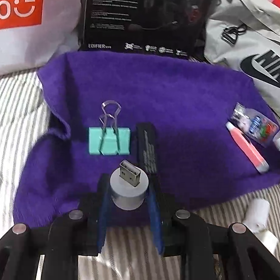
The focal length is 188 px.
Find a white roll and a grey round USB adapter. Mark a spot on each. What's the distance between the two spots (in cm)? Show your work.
White roll: pixel (257, 211), depth ≈ 15.4 cm
Grey round USB adapter: pixel (128, 189), depth ≈ 10.5 cm
Difference across the image ≈ 15.0 cm
Depth difference = 15.4 - 10.5 = 4.9 cm
Distance = sqrt(difference across the image^2 + depth difference^2) = sqrt(15.0^2 + 4.9^2) = 15.8 cm
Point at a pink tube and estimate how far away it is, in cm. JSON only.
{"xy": [247, 147], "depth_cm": 21.7}
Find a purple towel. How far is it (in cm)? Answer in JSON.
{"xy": [162, 90], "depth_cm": 26.7}
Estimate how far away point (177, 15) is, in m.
0.267
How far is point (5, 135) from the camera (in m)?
0.188
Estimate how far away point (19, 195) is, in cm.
11.5
